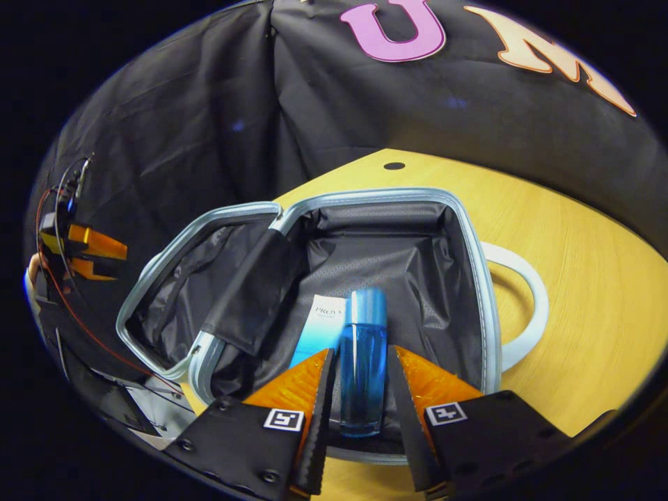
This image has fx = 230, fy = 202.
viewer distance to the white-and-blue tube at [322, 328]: 215 mm
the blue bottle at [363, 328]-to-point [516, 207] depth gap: 159 mm
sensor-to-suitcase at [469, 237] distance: 187 mm
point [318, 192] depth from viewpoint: 496 mm
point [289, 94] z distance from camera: 631 mm
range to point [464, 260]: 185 mm
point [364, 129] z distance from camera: 588 mm
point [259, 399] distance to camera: 75 mm
